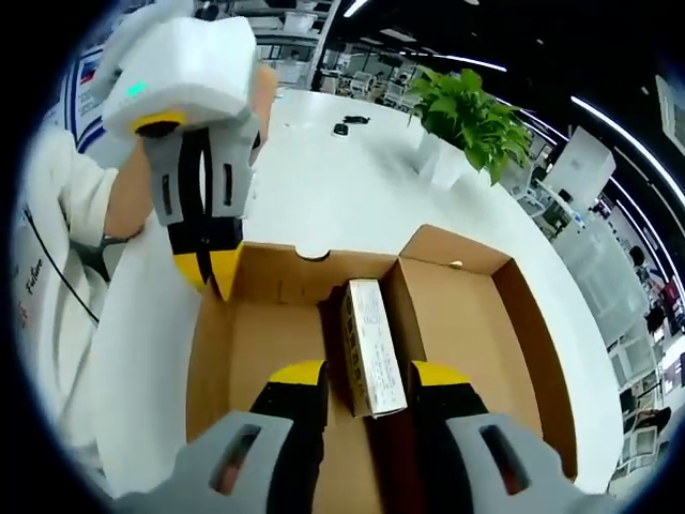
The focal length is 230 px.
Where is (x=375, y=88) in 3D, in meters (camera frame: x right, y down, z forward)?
(0.337, -3.975, 4.069)

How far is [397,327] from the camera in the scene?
0.590 feet

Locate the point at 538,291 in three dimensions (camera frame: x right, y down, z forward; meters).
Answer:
(0.423, 0.072, 0.409)

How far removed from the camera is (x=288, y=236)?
0.300 metres

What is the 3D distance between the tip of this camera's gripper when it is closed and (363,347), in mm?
36

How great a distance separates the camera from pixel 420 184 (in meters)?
0.535

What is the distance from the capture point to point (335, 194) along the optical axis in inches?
15.57

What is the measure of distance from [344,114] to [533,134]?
15.428 feet

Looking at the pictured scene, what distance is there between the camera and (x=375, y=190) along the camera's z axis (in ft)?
1.464

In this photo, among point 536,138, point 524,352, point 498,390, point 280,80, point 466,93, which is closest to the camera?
point 498,390

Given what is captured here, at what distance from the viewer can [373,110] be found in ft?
3.565

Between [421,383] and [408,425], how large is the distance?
0.321 ft

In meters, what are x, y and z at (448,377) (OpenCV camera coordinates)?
(0.042, 0.055, 0.091)

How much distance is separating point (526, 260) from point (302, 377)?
0.608m

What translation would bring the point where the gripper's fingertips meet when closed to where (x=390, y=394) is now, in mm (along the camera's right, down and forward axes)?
(10, 40, 13)

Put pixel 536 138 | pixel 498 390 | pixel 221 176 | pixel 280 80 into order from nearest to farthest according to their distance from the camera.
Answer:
1. pixel 221 176
2. pixel 498 390
3. pixel 280 80
4. pixel 536 138

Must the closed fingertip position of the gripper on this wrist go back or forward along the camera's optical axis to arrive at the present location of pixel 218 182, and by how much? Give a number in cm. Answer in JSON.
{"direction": "back", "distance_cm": 2.1}

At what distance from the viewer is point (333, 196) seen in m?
0.390

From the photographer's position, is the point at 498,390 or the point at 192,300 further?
the point at 192,300

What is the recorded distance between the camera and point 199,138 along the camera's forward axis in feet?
0.306

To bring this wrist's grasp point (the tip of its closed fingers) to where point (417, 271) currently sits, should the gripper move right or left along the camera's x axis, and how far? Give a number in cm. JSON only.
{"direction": "right", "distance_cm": 3.9}

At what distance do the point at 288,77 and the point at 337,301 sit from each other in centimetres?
240.7

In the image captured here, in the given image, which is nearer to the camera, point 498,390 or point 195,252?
point 195,252

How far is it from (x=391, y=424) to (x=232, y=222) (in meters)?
0.208

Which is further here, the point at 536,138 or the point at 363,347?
the point at 536,138

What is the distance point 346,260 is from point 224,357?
0.444ft

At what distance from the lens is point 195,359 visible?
0.096 metres
